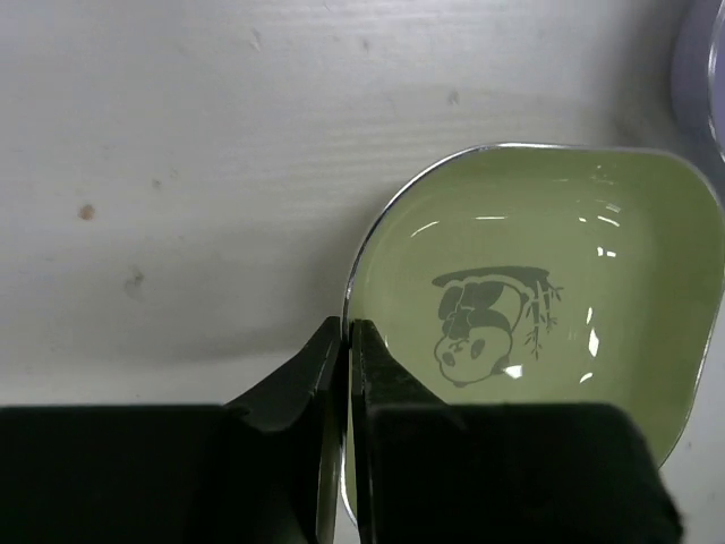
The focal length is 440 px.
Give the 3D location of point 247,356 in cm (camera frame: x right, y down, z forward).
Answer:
(-4.4, 2.9, 16.6)

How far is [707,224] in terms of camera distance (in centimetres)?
15.7

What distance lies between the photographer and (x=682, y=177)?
0.506 feet

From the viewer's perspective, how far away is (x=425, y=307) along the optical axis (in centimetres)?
16.5

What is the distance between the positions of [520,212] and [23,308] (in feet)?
0.577

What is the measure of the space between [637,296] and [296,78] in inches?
6.01

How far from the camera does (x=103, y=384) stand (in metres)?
0.160

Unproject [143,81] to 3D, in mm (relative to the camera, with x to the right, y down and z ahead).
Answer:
(-68, -60, 134)

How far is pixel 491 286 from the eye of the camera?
6.53 inches

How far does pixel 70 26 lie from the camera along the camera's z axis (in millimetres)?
127

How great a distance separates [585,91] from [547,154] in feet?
0.094

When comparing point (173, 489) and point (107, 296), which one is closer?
point (173, 489)

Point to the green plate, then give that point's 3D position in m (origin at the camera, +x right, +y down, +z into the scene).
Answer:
(544, 305), at (0.069, 0.010, 0.171)

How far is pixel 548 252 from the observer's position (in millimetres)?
167

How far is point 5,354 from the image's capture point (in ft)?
0.496

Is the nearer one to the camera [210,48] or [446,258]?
[210,48]

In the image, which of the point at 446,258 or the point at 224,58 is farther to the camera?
the point at 446,258

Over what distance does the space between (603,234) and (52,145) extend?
7.55 inches
